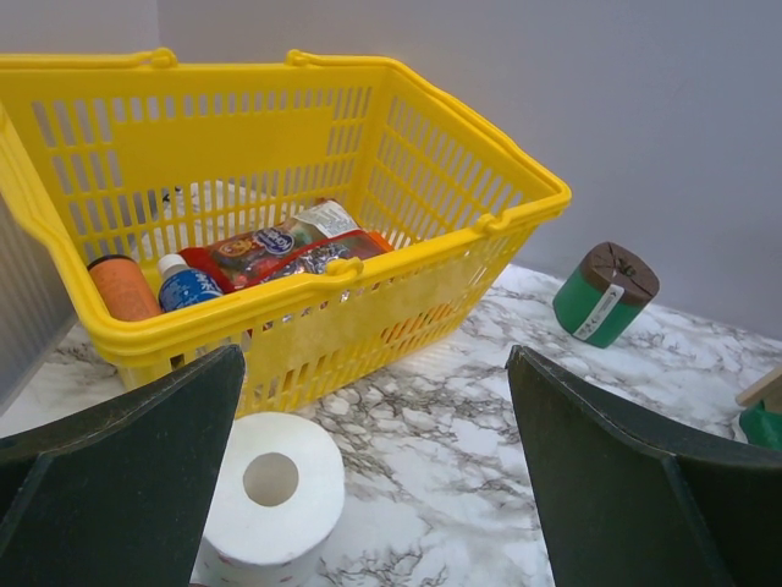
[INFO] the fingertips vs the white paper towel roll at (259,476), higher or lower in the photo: Higher
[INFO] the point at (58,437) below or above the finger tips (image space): Below
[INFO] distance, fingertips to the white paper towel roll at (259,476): 24.1 cm
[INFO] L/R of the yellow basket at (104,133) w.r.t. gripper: Left
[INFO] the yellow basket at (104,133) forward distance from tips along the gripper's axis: 32.8 cm
